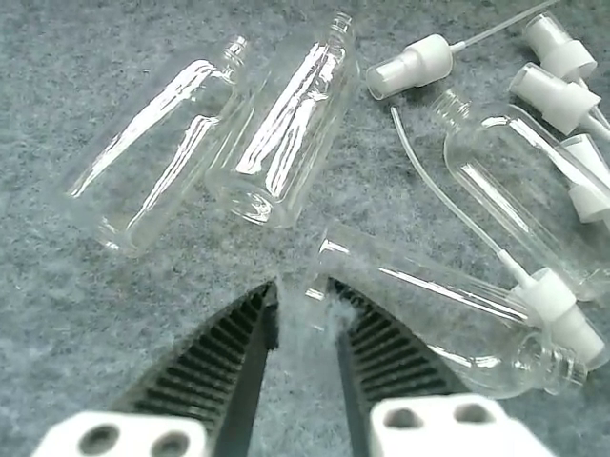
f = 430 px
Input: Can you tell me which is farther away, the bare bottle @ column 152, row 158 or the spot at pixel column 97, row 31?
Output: The spot at pixel column 97, row 31.
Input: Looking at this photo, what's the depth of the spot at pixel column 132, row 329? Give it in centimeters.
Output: About 17.6 cm.
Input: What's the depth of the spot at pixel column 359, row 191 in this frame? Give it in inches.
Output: About 8.3 in.
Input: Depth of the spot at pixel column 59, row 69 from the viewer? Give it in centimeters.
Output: About 22.3 cm.
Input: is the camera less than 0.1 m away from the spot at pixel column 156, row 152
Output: No.
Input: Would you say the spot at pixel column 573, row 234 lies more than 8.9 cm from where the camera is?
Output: Yes.
